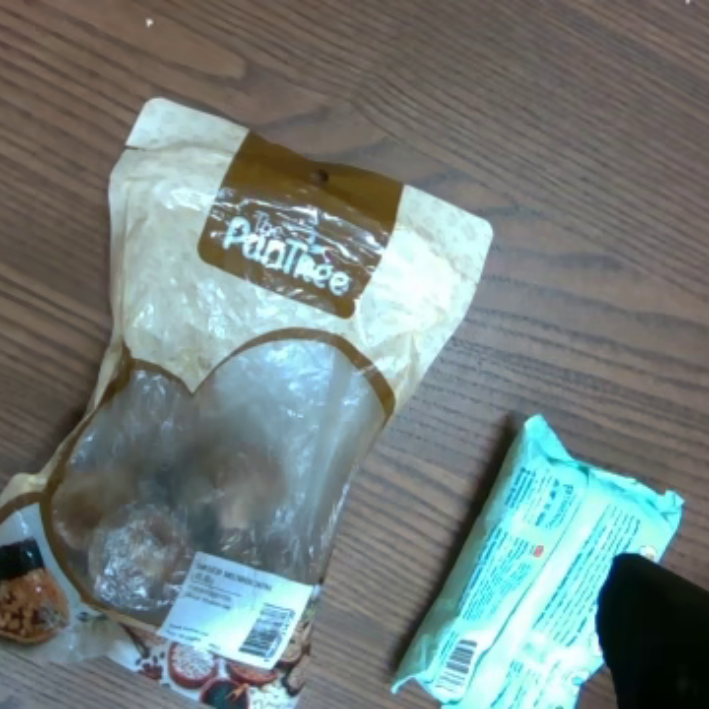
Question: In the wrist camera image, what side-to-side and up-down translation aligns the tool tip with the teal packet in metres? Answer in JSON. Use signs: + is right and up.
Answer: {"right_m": 0.089, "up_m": -0.154}

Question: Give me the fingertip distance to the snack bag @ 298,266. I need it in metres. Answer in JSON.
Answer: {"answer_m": 0.172}

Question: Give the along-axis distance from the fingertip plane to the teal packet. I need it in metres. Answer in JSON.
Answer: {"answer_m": 0.111}

